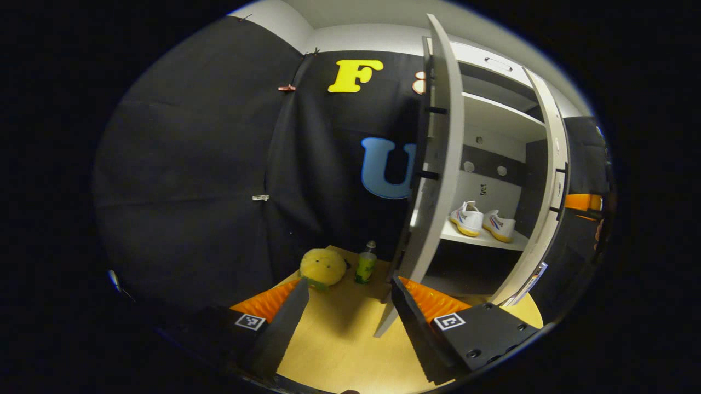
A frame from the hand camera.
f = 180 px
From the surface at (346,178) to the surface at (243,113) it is 63 cm.
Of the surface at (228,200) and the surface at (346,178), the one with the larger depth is the surface at (346,178).
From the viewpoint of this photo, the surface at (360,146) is 81 cm away.
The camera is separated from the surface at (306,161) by 87 cm.
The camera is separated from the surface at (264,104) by 69 cm.
